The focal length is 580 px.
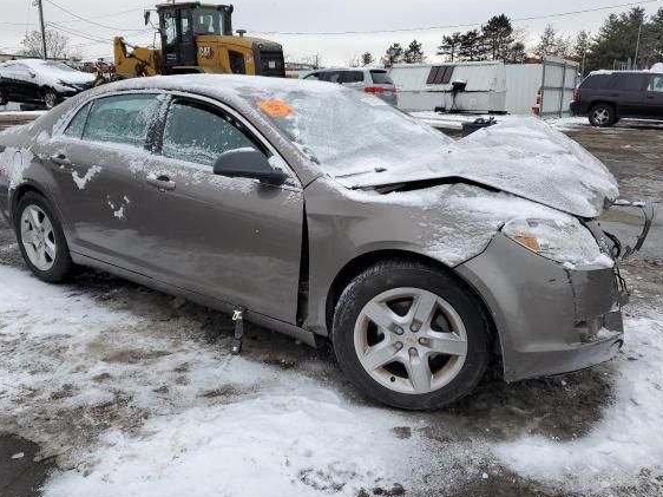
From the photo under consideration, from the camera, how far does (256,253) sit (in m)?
2.92

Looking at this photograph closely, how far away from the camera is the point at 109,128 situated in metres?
3.72

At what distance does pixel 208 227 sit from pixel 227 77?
1.12 m

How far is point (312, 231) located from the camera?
2734 mm

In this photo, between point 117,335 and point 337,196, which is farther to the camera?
point 117,335

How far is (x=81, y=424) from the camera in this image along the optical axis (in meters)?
2.56

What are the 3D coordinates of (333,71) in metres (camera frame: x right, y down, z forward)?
(0.06, -5.87, 19.10)

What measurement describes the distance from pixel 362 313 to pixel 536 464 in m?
0.93

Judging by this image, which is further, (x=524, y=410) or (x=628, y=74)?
(x=628, y=74)

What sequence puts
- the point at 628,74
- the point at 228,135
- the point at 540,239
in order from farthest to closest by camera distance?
the point at 628,74 > the point at 228,135 > the point at 540,239

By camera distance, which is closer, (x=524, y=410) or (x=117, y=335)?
(x=524, y=410)

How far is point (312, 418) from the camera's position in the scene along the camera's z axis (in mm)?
2596

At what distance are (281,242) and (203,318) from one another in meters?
1.12

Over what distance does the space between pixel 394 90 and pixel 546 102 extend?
8.24 meters

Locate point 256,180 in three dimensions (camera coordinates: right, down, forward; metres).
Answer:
(-0.37, -0.34, 2.86)

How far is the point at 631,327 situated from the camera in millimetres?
3547

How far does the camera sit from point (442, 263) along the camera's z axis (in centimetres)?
246

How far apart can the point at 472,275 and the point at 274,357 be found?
1287 mm

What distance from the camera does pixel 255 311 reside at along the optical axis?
9.88 ft

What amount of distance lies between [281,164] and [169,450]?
1393 mm

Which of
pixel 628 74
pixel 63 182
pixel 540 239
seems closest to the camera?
pixel 540 239

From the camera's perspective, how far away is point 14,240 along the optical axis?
5288mm

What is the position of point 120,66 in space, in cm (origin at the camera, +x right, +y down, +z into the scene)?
(-653, -564, 1770)
